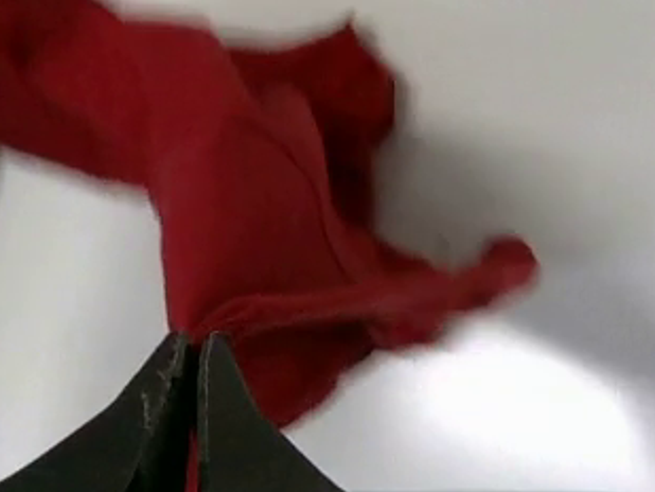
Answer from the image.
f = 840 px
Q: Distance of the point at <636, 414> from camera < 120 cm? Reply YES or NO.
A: YES
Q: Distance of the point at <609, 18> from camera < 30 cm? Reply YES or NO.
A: NO
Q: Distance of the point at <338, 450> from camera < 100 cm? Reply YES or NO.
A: YES
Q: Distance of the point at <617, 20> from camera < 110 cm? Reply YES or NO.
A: YES
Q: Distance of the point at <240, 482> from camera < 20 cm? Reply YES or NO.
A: YES
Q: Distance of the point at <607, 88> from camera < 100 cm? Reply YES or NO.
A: YES
